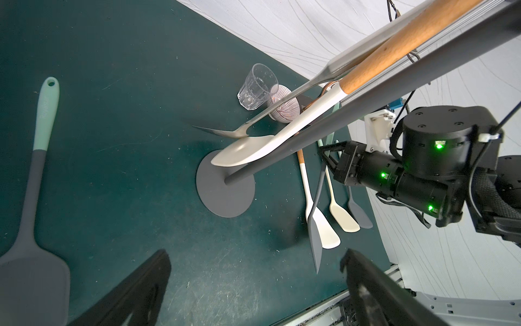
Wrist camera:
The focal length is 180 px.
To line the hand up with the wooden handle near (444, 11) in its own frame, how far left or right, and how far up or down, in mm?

It's 118 millimeters right and 113 millimeters up.

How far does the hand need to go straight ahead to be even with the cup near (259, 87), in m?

Estimated 0.396 meters.

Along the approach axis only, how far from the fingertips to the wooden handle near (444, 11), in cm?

Around 7.9 centimeters forward.

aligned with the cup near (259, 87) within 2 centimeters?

No.

